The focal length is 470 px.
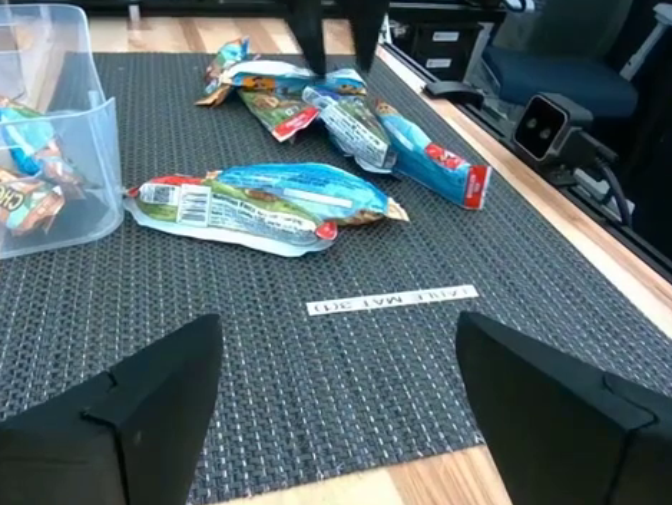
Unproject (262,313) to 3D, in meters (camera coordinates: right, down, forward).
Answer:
(-0.039, 0.032, 0.244)

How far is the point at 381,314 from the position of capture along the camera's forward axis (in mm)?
257

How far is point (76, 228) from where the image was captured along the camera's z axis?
25.4 cm

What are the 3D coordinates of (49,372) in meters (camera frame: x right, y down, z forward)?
(-0.130, 0.054, 0.199)

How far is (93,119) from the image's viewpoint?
216 millimetres

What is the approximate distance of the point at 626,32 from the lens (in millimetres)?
2030

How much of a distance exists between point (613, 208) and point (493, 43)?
1943 mm

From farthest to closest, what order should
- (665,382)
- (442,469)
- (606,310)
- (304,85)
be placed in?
(304,85) > (606,310) > (665,382) > (442,469)

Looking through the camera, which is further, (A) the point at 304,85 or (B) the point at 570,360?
(A) the point at 304,85

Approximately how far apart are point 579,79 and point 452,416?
2.047 meters

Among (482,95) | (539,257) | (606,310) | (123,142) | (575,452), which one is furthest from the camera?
(482,95)

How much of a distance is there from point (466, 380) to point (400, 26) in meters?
0.768

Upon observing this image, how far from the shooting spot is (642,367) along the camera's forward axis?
258 mm

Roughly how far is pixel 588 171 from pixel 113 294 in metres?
0.374

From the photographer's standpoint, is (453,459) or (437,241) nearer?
(453,459)

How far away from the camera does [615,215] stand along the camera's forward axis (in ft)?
1.218

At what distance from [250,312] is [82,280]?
9.3 cm

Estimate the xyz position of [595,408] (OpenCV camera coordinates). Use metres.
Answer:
(0.036, 0.021, 0.066)

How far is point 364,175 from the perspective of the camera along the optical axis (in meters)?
0.364

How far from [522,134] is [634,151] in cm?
194.7

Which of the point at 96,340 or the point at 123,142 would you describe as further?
the point at 123,142

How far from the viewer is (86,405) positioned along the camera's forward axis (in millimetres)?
61

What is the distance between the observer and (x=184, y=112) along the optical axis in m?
0.404
